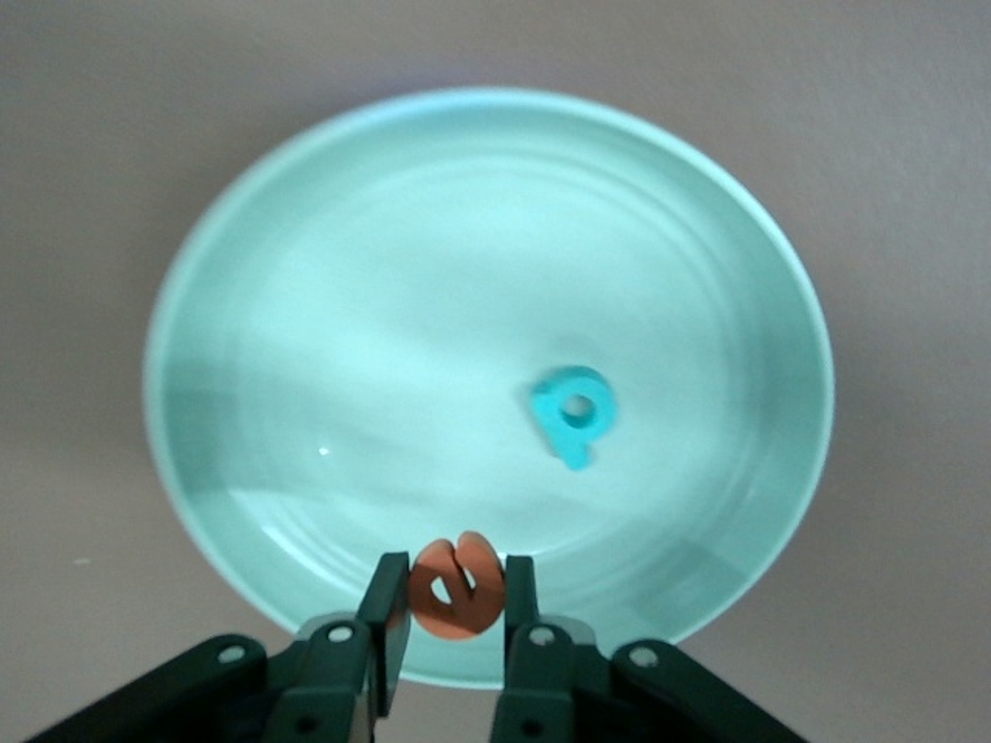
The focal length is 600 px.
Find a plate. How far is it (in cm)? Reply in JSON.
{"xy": [445, 256], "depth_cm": 17.3}
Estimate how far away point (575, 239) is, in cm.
17.1
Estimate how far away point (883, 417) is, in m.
0.200
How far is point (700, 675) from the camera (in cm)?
10.4
